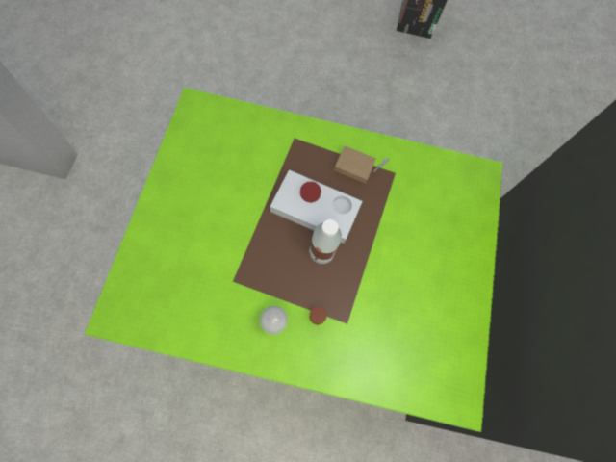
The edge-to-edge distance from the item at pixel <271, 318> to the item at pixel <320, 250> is 130 mm.
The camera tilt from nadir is 20°.
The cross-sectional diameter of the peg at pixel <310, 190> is 48 mm.
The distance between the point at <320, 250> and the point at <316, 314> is 133 mm.
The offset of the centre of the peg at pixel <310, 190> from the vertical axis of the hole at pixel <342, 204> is 76 mm.
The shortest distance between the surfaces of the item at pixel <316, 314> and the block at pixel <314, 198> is 156 mm.
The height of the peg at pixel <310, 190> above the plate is 12 mm.
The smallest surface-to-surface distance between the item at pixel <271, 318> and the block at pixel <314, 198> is 194 mm.
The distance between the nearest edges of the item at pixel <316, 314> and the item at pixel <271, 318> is 47 mm.
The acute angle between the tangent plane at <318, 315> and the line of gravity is 90°.
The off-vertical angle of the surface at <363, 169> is 90°.
